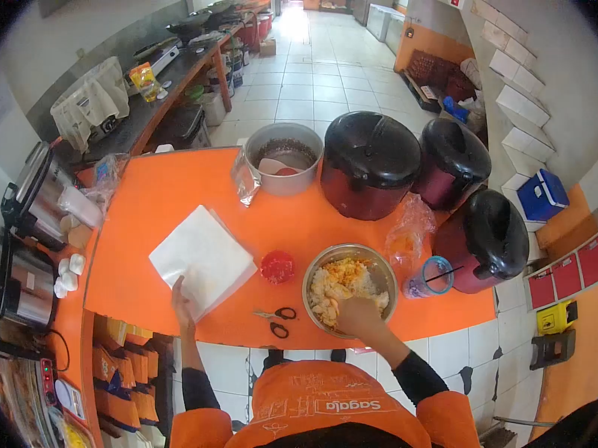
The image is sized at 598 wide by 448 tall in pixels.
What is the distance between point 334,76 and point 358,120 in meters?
2.82

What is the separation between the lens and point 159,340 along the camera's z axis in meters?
1.05

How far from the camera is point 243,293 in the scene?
1.914 ft

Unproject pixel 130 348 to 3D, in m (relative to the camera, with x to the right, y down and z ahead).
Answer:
(-0.891, 0.655, 0.830)

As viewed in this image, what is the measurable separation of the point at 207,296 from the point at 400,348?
19.60 inches

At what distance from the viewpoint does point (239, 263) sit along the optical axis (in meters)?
0.61

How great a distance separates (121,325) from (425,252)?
1.39 meters

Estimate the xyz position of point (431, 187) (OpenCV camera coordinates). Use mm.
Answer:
(399, -110, 605)

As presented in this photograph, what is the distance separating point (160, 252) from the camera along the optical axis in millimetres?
614

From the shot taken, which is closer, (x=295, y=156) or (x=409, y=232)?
(x=409, y=232)

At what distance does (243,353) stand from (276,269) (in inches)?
36.71

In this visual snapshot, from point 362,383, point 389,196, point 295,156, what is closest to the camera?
point 362,383

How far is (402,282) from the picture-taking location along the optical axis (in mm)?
616

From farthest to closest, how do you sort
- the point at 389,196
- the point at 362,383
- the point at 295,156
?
the point at 295,156 > the point at 389,196 > the point at 362,383

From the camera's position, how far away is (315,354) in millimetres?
1265

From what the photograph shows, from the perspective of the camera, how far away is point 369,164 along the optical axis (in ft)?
1.67

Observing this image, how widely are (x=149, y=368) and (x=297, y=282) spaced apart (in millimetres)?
1096

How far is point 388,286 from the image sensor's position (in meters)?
0.55

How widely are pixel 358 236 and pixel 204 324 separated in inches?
20.80

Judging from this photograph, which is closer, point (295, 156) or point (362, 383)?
point (362, 383)

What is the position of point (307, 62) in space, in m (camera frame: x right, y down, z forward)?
(0.129, -2.507, 2.905)

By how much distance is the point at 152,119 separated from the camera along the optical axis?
3.268 feet
